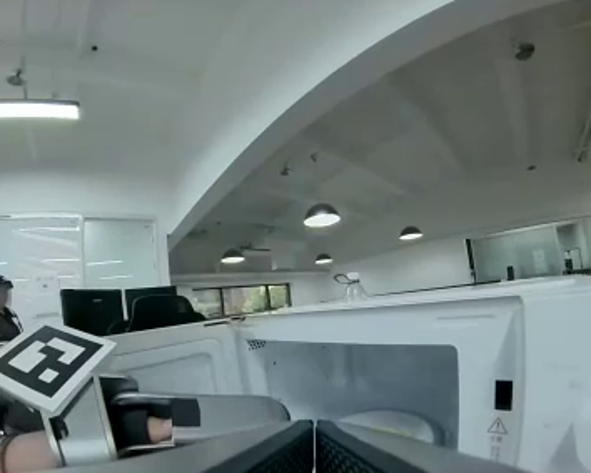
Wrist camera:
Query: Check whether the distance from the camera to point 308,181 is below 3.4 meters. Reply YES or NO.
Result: NO
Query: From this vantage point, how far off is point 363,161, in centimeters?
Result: roughly 404.4 centimeters
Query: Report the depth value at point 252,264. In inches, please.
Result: roughly 240.4 inches
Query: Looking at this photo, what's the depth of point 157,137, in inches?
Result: roughly 137.9 inches
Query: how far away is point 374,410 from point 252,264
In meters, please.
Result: roughly 5.871 meters
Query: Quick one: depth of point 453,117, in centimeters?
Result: roughly 298.8 centimeters
